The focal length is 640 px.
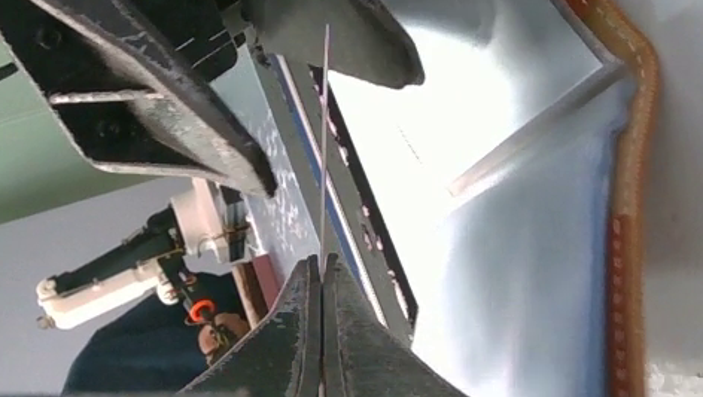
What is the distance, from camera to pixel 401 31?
0.496 feet

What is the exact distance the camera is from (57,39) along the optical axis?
0.171 meters

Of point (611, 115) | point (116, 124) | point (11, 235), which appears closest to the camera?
point (611, 115)

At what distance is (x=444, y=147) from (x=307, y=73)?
154 mm

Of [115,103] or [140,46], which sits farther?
[115,103]

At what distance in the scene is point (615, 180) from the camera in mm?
126

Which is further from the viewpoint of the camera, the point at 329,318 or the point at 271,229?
the point at 271,229

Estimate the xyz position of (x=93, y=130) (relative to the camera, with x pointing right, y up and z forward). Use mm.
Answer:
(-75, 20, 184)

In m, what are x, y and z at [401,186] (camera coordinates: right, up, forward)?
(0.020, 0.005, 0.264)

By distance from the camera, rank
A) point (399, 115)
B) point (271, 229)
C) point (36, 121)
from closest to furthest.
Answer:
point (399, 115)
point (271, 229)
point (36, 121)

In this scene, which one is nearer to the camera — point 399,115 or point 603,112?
point 603,112

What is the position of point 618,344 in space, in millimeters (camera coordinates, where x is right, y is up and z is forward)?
(54, -30, 132)

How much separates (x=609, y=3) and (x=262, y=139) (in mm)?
423

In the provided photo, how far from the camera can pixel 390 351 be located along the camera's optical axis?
0.090 meters

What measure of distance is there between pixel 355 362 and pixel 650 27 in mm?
79

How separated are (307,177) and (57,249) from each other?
184.4 cm

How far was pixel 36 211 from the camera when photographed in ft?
6.682

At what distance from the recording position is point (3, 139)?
5.399ft

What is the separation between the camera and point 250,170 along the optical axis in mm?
137

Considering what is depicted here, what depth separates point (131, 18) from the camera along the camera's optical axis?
0.141 metres

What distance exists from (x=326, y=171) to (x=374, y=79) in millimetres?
200

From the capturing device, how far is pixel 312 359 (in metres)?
0.087

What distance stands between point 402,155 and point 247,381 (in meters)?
0.179
